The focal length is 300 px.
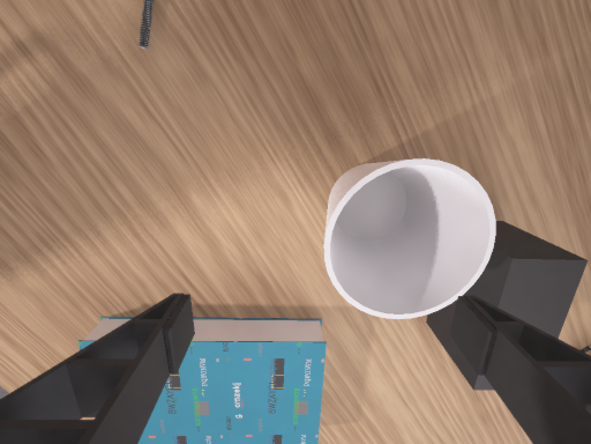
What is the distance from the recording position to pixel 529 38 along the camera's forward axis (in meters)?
0.196

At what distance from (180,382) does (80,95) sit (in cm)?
21.7

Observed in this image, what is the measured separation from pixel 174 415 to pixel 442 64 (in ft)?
1.085

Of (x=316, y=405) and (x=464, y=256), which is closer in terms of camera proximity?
(x=464, y=256)

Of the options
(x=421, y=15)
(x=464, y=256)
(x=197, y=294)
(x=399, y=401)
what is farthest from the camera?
(x=399, y=401)

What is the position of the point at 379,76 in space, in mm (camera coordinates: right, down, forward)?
(55, -95, 200)

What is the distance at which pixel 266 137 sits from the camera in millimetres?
210

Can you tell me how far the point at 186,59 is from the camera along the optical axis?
0.193 meters

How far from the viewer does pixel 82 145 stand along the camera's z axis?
0.207 m

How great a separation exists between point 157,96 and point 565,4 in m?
0.265

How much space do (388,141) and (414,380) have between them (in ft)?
0.729

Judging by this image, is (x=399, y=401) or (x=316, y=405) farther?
(x=399, y=401)

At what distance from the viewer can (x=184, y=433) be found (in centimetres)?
25.5

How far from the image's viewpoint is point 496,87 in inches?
8.05

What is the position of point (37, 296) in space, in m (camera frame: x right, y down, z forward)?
(-0.206, 0.060, 0.243)

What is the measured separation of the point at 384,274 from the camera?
7.70 inches

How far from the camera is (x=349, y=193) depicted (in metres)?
0.143
